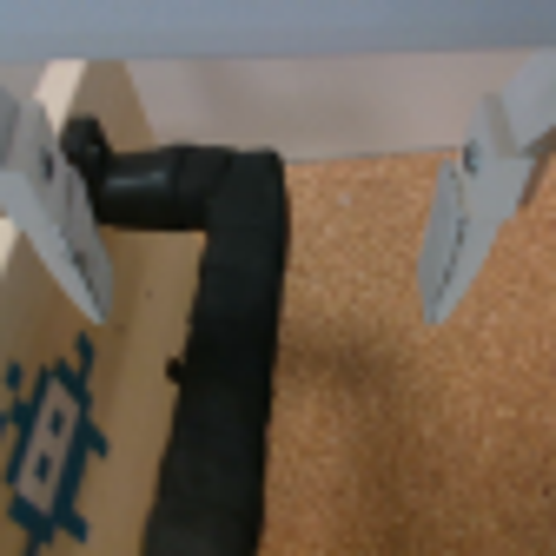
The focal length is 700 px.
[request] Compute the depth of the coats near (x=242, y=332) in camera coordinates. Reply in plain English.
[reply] No coats in view, so I can't say.
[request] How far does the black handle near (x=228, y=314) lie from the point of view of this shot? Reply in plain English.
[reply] Judging by eye, the black handle near (x=228, y=314) is 212 mm from the camera.
